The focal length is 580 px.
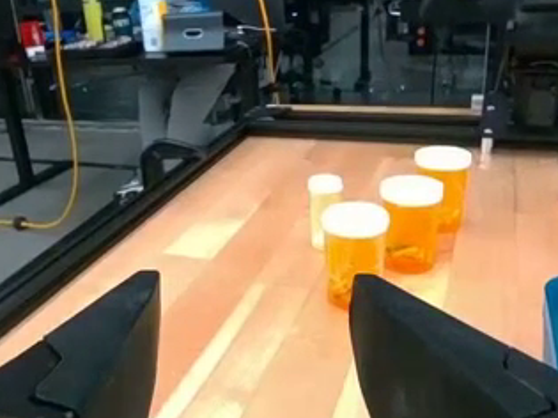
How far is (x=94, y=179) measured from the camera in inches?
121.73

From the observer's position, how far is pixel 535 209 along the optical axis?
556 millimetres

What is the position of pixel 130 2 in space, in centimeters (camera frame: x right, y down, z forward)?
(-64.0, -88.7, 238.9)

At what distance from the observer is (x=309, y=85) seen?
3.323 meters

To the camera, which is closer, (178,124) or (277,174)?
(277,174)

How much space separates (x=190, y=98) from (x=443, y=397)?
2598 millimetres

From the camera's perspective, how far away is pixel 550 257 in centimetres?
47.3

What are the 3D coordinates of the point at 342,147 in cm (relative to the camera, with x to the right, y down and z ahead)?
(7.9, -7.9, 75.0)

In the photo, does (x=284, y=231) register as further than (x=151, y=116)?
No

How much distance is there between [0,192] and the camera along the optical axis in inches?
116.21

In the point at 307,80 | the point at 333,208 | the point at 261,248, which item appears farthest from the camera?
the point at 307,80

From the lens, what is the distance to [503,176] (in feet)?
2.073

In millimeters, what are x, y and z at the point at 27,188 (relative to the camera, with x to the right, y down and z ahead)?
(-1388, -113, 3019)

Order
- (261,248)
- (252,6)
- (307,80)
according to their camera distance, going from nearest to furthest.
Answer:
(261,248) → (252,6) → (307,80)

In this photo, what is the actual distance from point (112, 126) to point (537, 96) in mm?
3644

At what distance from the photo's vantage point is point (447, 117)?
0.791 metres

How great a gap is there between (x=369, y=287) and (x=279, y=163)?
0.609m

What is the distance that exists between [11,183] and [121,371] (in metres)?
3.451

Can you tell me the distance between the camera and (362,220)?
39.8cm

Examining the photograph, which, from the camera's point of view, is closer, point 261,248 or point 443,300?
point 443,300

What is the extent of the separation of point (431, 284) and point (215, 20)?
1889 millimetres

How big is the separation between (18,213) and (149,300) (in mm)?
2962

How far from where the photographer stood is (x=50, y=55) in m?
2.245
